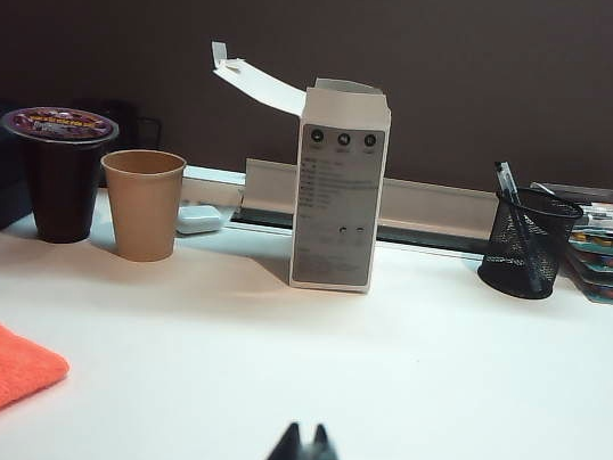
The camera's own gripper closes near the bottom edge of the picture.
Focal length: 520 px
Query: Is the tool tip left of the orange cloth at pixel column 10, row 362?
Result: no
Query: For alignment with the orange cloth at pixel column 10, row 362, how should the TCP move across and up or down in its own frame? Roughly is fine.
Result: 9in left / 6in down.
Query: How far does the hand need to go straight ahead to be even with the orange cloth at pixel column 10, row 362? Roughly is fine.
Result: 8in forward.
